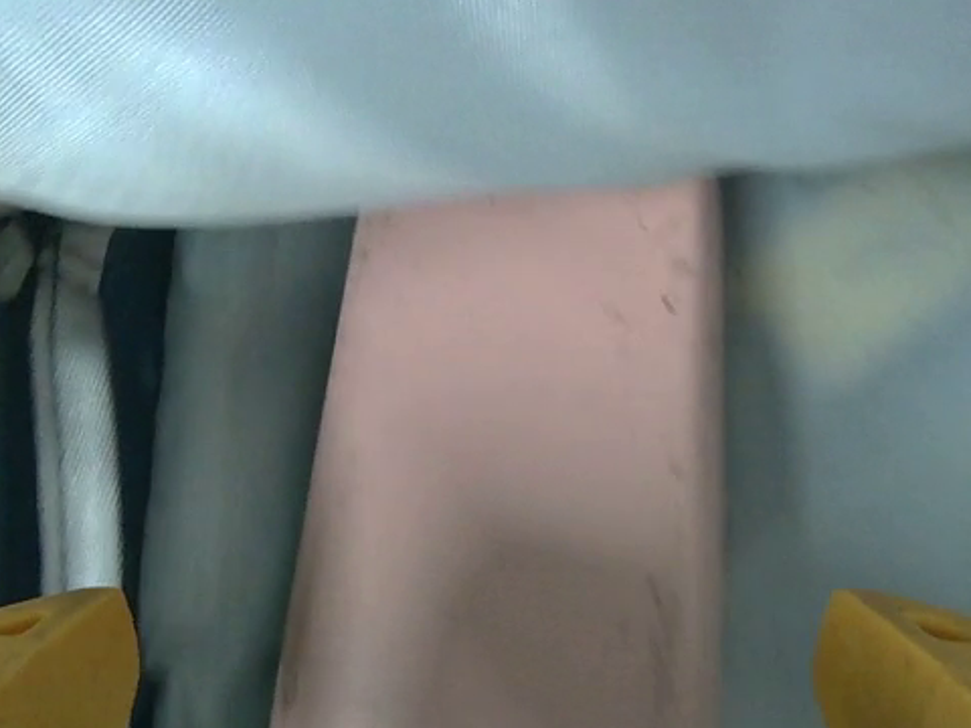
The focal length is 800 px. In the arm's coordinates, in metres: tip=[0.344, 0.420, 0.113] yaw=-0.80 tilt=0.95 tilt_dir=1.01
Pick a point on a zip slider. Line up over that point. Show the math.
Zip slider: pixel (9, 255)
Spot straight below the gripper: (513, 639)
Error right in the picture ≈ -0.069 m
Error up in the picture ≈ 0.054 m
Picture right, in the arm's axes = (cos(yaw), sin(yaw)) = (cos(-0.80), sin(-0.80)) = (0.697, -0.717)
Picture up, in the arm's axes = (-sin(yaw), cos(yaw)) = (0.717, 0.697)
Move = error right * picture right + error up * picture up = -0.069 * (0.697, -0.717) + 0.054 * (0.717, 0.697) = (-0.009, 0.087) m
Goal = tip + move = (0.344, 0.420) + (-0.009, 0.087) = (0.335, 0.507) m
Distance to move = sqrt((-0.009)^2 + 0.087^2) = 0.087 m
Lined up to begin with (within 0.02 m)? 0.087 >= 0.02, so no
